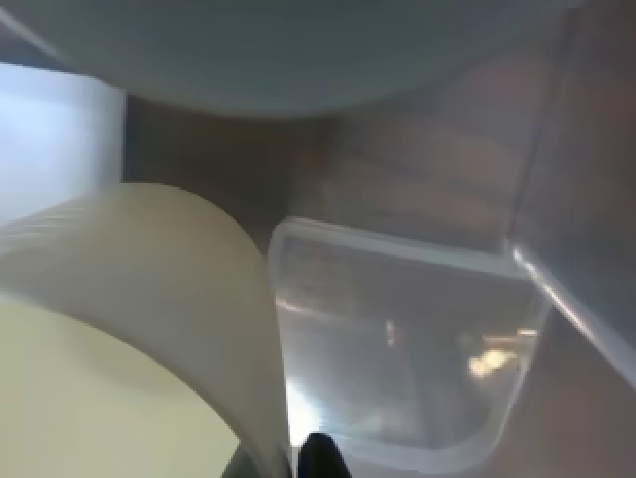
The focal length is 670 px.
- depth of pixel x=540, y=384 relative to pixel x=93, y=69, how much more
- 0.103 m.
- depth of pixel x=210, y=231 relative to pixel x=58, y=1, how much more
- 0.056 m.
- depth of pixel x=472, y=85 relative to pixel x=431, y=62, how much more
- 0.067 m.
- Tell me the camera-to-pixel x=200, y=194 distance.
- 0.174 m.
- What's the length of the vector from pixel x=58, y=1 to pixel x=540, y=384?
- 0.162 m.
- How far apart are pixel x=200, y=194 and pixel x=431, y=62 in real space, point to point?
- 0.092 m.
